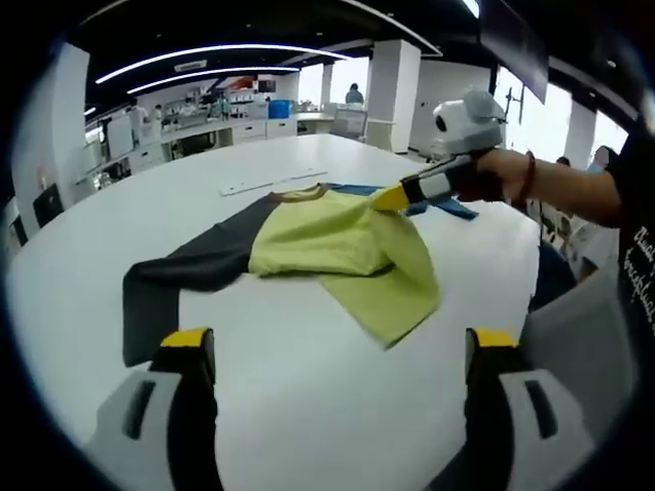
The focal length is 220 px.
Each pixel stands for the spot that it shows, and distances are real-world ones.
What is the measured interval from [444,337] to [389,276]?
0.355 ft

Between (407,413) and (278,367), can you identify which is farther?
(278,367)

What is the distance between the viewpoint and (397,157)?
82.1cm

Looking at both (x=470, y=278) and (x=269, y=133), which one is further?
(x=269, y=133)

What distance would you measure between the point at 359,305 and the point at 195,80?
291.30 inches

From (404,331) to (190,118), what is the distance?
3858 millimetres

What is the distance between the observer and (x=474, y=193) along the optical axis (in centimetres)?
21.3

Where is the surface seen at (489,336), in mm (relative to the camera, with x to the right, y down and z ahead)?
(80, 46, 79)

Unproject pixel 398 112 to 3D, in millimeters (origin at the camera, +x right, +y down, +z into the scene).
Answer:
(1412, -2694, 3627)

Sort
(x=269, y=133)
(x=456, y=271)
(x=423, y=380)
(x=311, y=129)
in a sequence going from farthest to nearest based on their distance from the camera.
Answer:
(x=311, y=129) > (x=269, y=133) > (x=456, y=271) > (x=423, y=380)

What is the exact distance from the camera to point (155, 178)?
0.586 m

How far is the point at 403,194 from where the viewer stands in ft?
0.741

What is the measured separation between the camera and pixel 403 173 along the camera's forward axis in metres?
0.650

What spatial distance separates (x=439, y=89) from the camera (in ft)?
11.468

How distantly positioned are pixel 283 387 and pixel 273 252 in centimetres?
18.6

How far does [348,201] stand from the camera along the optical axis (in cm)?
43.3

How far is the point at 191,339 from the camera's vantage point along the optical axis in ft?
0.272

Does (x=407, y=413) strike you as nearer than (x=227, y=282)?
Yes

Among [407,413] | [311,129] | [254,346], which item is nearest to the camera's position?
[407,413]

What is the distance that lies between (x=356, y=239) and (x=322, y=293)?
0.118 metres

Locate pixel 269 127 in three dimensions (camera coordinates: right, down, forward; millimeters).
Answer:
(-666, -1325, 2142)

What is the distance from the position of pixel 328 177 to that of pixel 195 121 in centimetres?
337.4

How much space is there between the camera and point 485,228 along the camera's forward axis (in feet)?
1.314
